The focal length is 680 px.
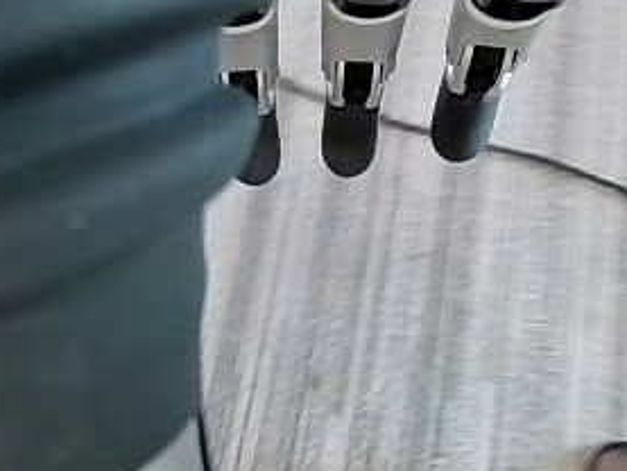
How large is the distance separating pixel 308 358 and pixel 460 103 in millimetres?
433

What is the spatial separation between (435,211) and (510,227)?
0.208 feet

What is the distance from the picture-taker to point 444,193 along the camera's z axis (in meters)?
0.597

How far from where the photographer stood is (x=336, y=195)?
60.9 centimetres

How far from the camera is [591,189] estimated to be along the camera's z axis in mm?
587

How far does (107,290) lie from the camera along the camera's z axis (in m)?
0.063

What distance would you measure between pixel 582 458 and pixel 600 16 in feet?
1.299

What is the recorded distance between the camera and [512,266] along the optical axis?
1.893ft

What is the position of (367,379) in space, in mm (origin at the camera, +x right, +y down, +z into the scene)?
(45, 119, 567)

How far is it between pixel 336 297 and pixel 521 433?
18.2 cm

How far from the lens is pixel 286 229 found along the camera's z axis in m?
0.607

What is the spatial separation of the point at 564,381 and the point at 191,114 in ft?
1.800

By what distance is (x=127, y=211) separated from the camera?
0.203 ft

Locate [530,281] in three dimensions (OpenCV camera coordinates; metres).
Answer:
(0.180, 0.038, 0.573)

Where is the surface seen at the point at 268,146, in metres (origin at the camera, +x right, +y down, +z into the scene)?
(-0.011, -0.021, 0.162)

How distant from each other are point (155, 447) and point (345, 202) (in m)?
0.539

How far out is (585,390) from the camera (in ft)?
1.809

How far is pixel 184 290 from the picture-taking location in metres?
0.070
